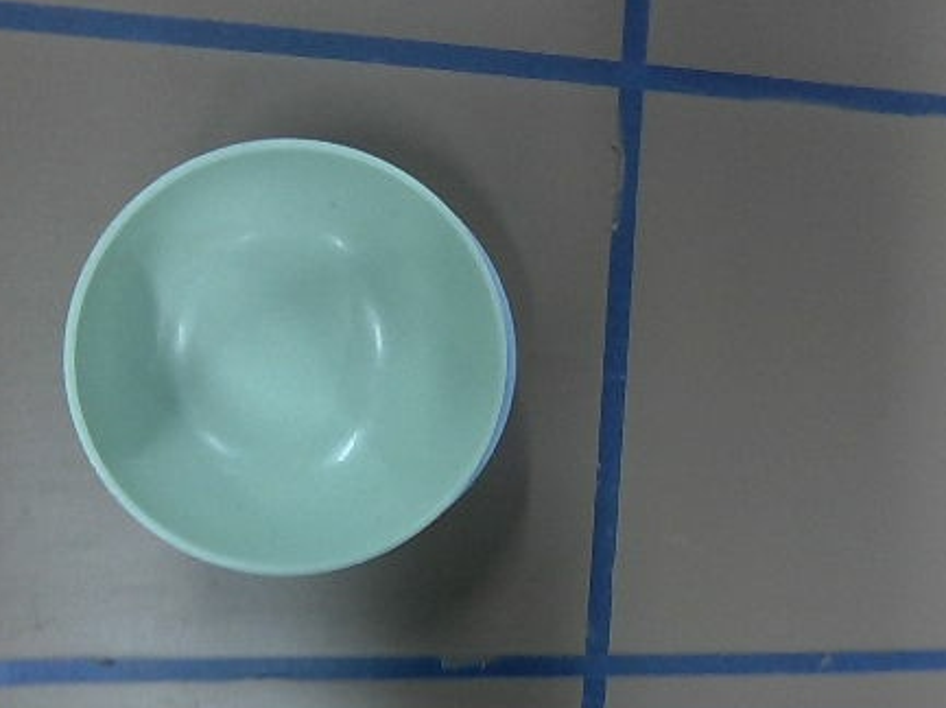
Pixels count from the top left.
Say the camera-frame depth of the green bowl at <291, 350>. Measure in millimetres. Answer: That's 372 mm.
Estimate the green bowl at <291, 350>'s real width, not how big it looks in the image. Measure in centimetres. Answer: roughly 13.7 cm
